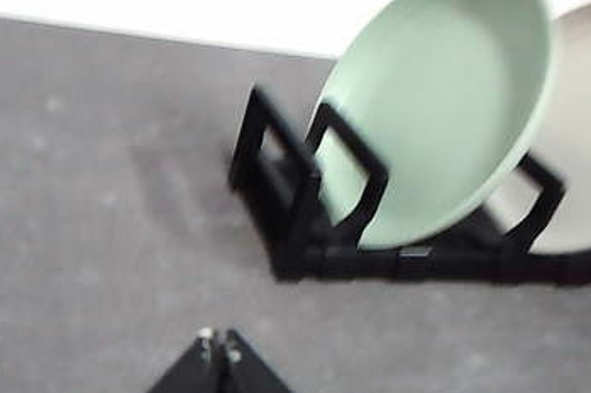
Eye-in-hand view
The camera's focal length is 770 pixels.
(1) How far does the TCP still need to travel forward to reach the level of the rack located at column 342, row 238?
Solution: 0.330 meters
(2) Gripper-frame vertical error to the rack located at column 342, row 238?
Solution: Down 0.120 meters
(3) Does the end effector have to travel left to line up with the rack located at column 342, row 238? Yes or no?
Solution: No
